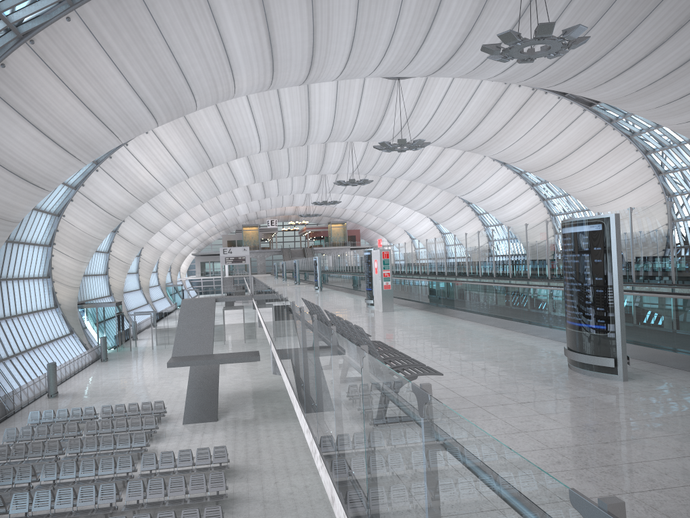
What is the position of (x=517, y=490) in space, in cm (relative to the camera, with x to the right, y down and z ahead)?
(36, 48, 125)

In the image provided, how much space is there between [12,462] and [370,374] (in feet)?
69.9

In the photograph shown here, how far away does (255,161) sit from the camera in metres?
61.5

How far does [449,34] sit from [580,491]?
28.3 meters

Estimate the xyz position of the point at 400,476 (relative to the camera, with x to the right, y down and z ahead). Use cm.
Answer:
(21, 81, 222)

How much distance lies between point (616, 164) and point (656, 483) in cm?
5031

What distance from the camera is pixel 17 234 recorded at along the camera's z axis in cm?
3599

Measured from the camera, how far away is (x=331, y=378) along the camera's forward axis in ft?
12.8

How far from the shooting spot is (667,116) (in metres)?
35.9

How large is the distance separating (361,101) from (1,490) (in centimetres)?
3426

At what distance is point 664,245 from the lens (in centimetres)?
969

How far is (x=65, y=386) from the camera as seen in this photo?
115ft

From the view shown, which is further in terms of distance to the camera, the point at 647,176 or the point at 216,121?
the point at 647,176

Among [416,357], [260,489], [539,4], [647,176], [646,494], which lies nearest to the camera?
[646,494]

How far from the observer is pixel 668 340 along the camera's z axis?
7516 millimetres

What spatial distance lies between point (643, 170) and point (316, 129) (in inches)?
1052

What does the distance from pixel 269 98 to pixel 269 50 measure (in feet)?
47.8

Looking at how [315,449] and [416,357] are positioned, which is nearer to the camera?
[315,449]

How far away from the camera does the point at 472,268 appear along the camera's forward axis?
698 inches

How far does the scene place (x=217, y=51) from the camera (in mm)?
26163

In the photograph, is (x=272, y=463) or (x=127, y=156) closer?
(x=272, y=463)

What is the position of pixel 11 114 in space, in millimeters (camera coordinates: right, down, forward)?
(-13277, -5733, 23811)

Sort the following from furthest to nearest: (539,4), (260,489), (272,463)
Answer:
(539,4), (272,463), (260,489)
